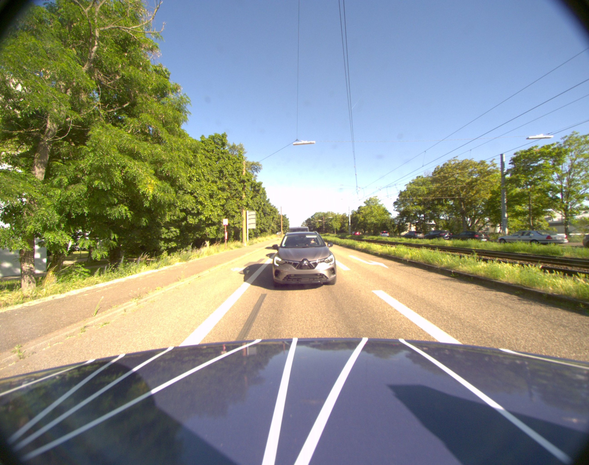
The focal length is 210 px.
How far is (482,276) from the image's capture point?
19.3 ft

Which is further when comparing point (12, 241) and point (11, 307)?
point (12, 241)

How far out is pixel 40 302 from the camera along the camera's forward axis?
541 cm

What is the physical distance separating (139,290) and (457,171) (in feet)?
126

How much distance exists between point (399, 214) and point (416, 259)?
51.0 meters

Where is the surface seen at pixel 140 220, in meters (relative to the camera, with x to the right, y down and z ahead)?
(-6.73, -0.64, 8.99)

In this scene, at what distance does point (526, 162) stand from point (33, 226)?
40800mm

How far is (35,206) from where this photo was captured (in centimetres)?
593

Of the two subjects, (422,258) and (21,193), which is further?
(422,258)

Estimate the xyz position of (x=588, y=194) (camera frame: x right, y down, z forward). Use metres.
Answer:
(33.33, -4.63, 23.56)

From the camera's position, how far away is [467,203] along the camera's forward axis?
33449mm

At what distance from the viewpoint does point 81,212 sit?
6695 millimetres

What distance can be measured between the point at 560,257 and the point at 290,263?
46.2ft

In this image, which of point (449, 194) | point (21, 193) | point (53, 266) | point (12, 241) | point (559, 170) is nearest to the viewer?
point (21, 193)

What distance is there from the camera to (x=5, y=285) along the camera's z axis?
12.5 metres

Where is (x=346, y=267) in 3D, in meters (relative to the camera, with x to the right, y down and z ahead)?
(2.35, 1.50, 9.61)

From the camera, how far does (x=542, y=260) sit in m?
10.0

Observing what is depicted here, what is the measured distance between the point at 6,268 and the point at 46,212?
1735 cm

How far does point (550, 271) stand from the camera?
7217 mm

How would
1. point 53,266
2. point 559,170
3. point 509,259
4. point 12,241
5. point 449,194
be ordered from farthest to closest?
point 449,194, point 559,170, point 509,259, point 53,266, point 12,241

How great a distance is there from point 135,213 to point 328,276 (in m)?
9.24

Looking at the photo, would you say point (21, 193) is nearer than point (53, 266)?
Yes

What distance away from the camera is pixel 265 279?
7.74 metres
